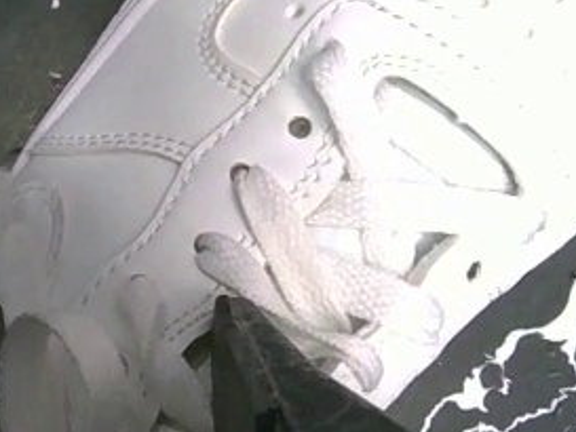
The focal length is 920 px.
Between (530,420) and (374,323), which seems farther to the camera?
(530,420)

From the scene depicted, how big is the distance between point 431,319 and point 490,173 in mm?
27

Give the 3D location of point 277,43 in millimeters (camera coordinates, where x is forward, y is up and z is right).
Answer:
(158, 30, -2)

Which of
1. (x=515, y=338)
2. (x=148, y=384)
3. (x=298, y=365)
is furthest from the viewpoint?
(x=515, y=338)

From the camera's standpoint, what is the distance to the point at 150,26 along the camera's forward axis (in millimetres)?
168

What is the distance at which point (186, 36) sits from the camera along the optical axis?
0.532ft

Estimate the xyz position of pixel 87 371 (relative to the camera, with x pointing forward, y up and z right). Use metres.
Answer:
(0.141, -0.025, -0.032)

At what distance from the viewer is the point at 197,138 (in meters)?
0.157

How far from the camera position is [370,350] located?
14.9 cm

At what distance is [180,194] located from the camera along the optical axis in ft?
0.506

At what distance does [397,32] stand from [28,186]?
0.241 ft

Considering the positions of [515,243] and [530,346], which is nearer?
[515,243]

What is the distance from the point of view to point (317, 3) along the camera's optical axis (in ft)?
0.518

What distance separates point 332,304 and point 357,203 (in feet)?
0.056

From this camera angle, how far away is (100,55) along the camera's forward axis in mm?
180

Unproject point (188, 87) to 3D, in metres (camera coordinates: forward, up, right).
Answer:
(0.160, 0.023, -0.018)

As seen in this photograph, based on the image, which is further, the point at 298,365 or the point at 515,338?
the point at 515,338

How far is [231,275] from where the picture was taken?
14.8 cm

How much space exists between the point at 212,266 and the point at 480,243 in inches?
1.77

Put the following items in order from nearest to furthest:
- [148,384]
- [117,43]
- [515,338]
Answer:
[148,384], [117,43], [515,338]

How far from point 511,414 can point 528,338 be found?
0.86 inches

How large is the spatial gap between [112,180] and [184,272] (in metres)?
0.023

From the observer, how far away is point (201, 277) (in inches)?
5.89
